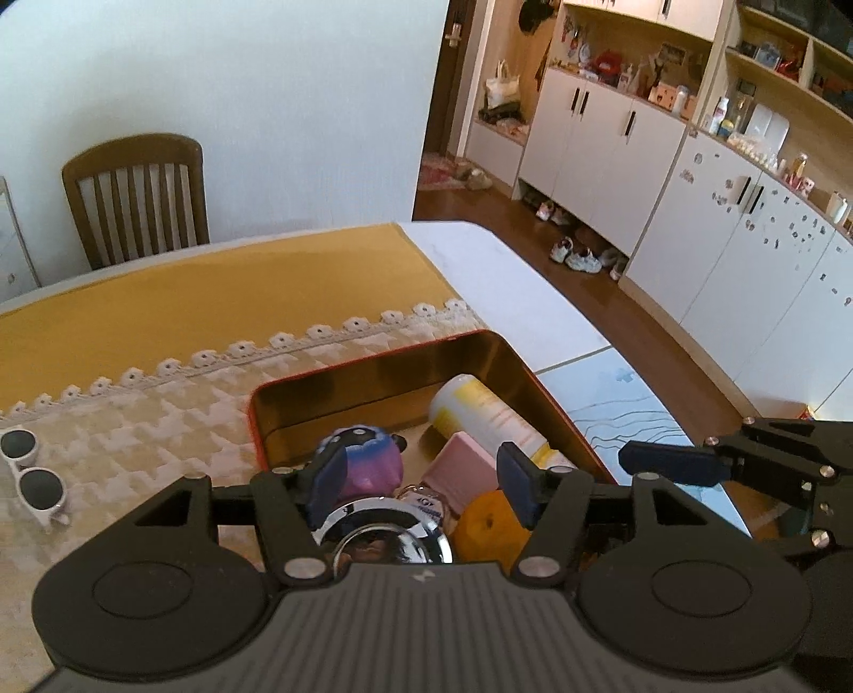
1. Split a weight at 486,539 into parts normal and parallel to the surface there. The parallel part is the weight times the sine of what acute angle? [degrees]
37°
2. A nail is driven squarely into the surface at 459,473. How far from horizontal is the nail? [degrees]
39°
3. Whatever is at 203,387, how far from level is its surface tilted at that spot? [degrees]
1°
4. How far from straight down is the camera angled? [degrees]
46°
